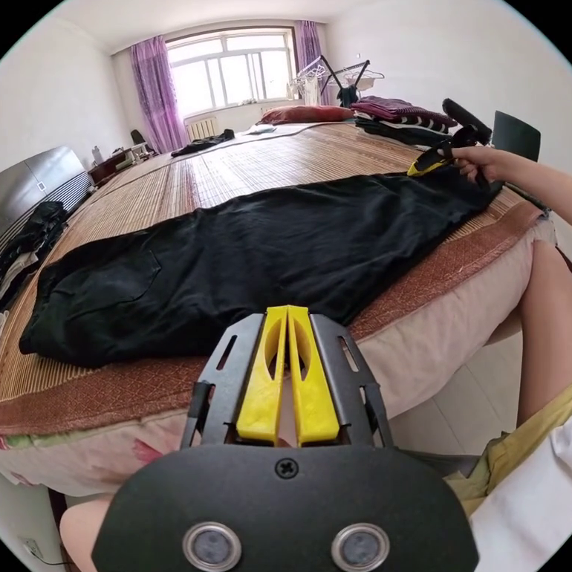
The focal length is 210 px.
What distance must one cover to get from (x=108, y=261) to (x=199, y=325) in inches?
15.80

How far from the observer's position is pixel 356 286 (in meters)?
0.304

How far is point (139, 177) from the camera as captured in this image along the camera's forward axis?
1.261 m

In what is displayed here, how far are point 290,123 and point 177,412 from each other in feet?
8.402

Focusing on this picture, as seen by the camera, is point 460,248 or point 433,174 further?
point 433,174

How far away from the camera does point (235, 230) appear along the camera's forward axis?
0.438 m

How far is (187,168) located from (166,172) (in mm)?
193

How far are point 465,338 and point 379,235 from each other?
26.7 centimetres

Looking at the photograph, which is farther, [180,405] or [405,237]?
[405,237]

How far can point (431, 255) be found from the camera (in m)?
0.362

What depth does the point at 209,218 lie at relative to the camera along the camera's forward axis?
0.489 meters

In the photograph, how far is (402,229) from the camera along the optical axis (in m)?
0.403

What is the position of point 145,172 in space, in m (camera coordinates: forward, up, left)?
(1.344, 0.947, 1.125)

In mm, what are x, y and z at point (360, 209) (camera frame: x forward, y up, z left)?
(469, 186, -177)

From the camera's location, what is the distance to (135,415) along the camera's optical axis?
0.654ft

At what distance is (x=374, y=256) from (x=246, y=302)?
228 mm

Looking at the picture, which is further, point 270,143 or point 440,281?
point 270,143

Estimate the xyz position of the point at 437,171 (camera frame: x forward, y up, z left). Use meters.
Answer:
(0.603, 0.442, -0.562)

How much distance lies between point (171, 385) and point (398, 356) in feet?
1.047

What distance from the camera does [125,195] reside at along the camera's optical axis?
3.223ft

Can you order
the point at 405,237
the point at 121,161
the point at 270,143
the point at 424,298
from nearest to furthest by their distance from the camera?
the point at 424,298, the point at 405,237, the point at 270,143, the point at 121,161

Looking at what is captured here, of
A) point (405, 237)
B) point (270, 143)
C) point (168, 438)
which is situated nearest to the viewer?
point (168, 438)

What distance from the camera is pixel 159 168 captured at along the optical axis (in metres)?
1.311
